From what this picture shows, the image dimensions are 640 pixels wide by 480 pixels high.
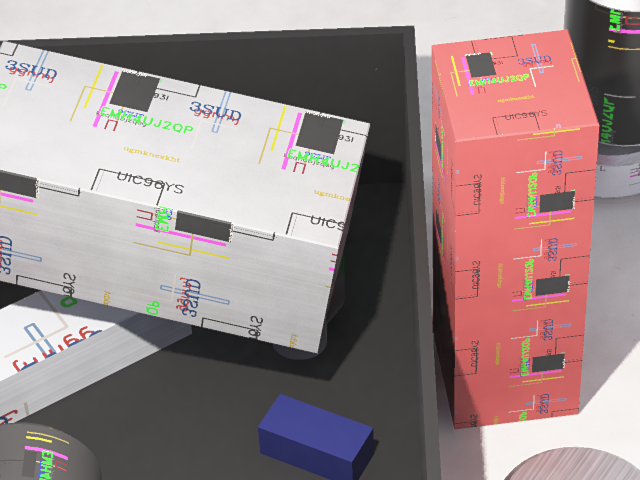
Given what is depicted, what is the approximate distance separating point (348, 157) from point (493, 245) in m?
0.11

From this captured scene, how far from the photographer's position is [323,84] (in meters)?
1.20

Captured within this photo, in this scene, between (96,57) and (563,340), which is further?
(96,57)

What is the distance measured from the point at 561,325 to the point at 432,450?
0.14m

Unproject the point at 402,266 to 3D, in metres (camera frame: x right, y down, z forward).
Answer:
(0.048, 0.015, 1.209)

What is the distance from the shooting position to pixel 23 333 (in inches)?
44.60

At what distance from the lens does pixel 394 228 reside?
4.037ft

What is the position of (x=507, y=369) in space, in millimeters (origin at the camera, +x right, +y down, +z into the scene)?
(98, 68, 1095)

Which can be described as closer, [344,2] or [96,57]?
[96,57]

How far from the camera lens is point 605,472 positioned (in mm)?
1057

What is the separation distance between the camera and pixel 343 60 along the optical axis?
118.8cm

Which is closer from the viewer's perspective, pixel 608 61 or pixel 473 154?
pixel 473 154

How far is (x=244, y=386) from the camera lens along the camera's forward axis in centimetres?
114.9

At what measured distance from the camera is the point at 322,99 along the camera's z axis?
1.21 m

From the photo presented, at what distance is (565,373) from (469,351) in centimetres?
5.8

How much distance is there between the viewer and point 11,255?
3.566ft

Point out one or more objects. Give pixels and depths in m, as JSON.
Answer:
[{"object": "block", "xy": [316, 440], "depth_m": 1.092}]

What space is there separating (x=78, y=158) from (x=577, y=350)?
0.912ft
